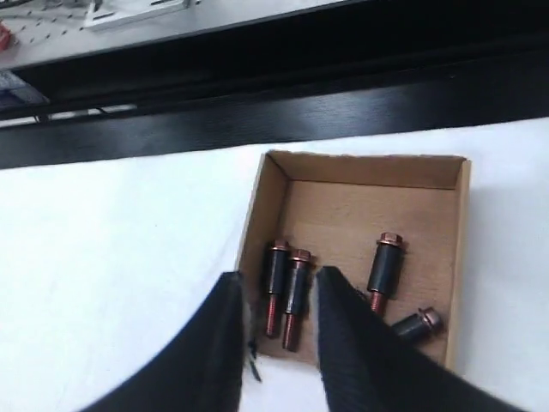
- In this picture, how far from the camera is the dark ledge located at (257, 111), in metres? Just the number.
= 0.417
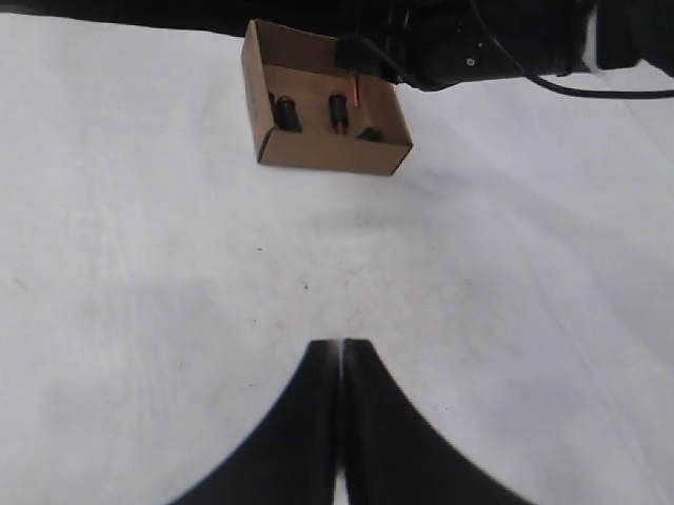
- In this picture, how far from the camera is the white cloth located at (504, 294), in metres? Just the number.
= 0.525
